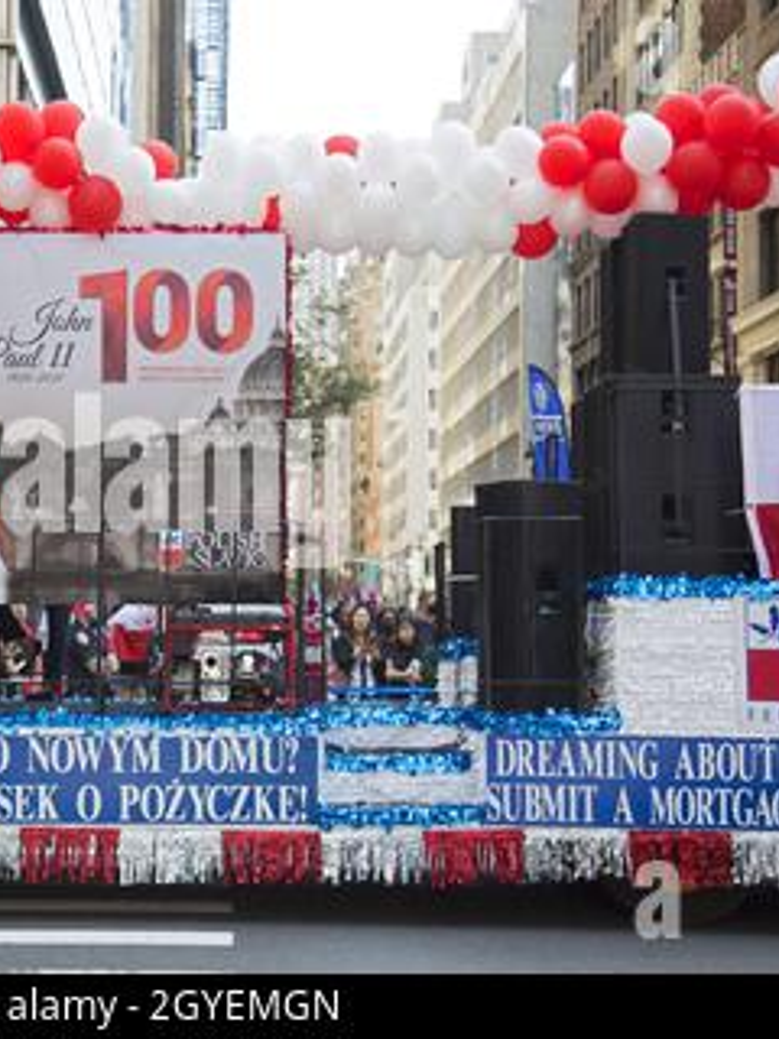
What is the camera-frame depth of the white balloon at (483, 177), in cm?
898.4
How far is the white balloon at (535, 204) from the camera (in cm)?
895.3
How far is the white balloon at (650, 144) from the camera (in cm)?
864.8
